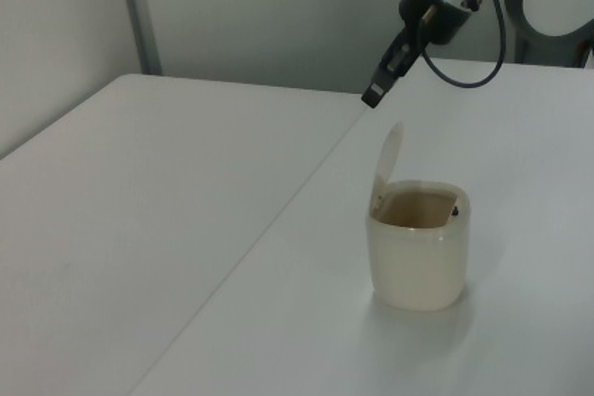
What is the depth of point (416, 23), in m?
0.982
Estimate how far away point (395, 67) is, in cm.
100.1
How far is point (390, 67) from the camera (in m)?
1.000
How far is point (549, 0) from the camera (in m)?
0.826
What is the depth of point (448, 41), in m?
1.006
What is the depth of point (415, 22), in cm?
98.3
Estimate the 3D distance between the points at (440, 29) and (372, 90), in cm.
13.0
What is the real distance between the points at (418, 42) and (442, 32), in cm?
3.0
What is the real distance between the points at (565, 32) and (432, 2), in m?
0.180
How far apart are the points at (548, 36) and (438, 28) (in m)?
0.164
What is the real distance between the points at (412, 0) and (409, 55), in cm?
6.0
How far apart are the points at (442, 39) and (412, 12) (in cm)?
4.7
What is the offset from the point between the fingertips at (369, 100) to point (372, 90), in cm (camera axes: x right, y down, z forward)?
0.3, -0.7, -2.6
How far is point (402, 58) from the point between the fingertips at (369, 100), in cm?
9.6
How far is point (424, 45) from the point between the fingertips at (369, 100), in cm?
10.3
